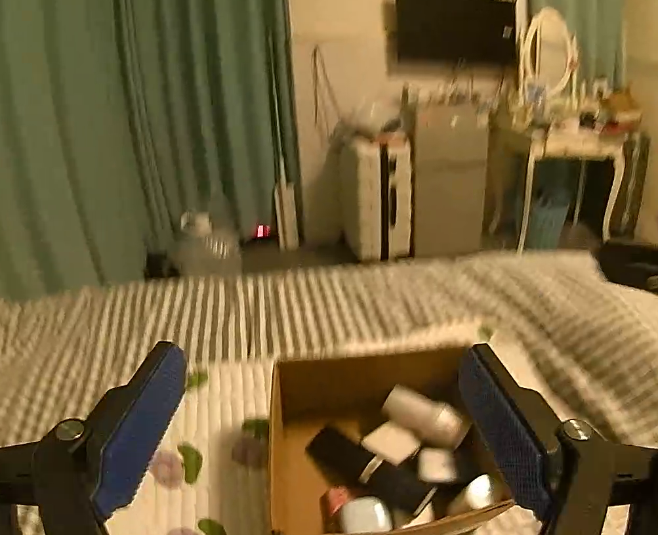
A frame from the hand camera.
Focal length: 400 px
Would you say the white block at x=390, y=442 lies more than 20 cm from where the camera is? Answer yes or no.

Yes

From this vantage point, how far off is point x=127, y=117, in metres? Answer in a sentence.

The distance from the camera to point x=127, y=117 is 1.942 m.

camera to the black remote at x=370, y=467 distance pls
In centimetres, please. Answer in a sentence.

The black remote at x=370, y=467 appears at a camera distance of 38.0 cm.

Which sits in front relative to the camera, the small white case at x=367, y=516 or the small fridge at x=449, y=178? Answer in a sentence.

Checking the small white case at x=367, y=516 against the small fridge at x=449, y=178, the one with less depth is the small white case.

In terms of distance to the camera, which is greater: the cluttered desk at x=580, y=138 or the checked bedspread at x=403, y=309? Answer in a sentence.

As for the cluttered desk at x=580, y=138 and the checked bedspread at x=403, y=309, the farther away is the cluttered desk.

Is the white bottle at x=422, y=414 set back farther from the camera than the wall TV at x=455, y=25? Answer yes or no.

No

